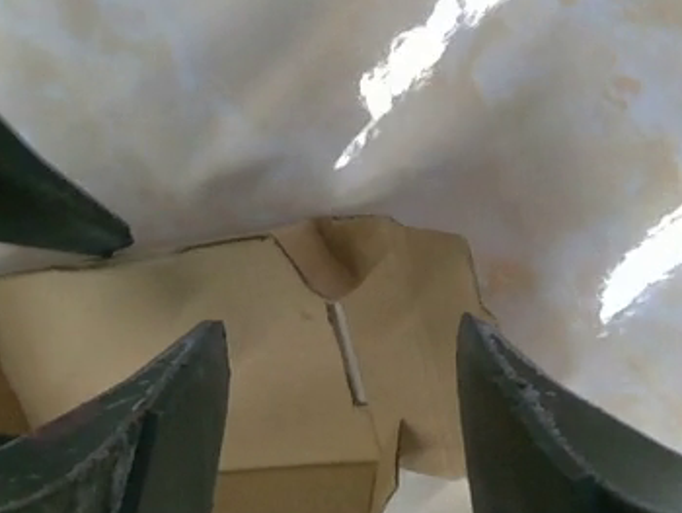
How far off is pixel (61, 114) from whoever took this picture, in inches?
The depth is 9.0 in.
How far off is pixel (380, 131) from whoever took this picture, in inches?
The depth is 8.0 in.
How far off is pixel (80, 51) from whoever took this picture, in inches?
The depth is 8.7 in.
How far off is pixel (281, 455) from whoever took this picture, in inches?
The depth is 9.4 in.
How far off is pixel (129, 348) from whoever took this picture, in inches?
The depth is 9.6 in.
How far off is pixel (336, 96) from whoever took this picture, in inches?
The depth is 8.1 in.
